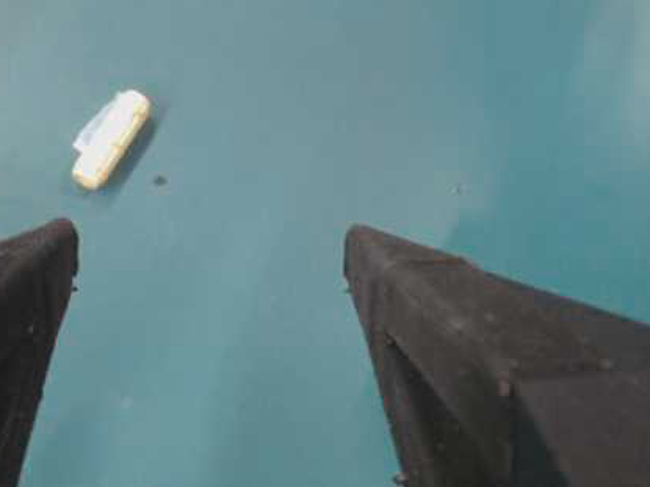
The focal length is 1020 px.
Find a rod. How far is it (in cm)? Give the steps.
Position in the image: (111, 141)
Opposite edges: (77, 182), (138, 91)
Span in pixels = √((138 − 77)² + (182 − 91)²) = 110 px
Actual span ≈ 2.7 cm
Depth = focal length × actual span ÷ span in pixels = 1020 × 2.7 ÷ 110 = 25.0 cm
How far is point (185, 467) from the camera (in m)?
0.23
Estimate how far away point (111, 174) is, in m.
0.24
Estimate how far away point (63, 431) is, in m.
0.22
